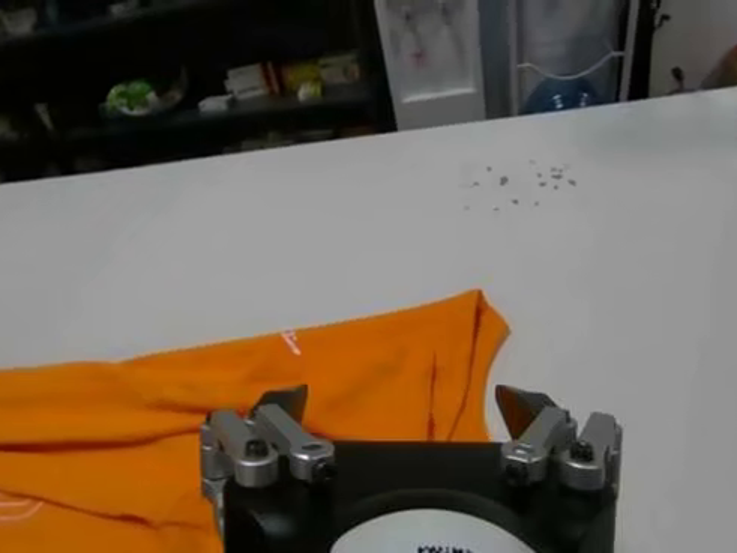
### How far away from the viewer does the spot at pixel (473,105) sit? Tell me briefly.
It's roughly 1581 millimetres from the lens.

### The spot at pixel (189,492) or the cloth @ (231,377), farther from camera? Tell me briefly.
The cloth @ (231,377), it's more distant.

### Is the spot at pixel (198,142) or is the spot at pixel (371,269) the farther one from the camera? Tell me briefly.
I'd go with the spot at pixel (198,142).

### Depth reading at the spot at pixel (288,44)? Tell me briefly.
1900 millimetres from the camera.

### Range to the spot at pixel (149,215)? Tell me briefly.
It's about 645 millimetres away.

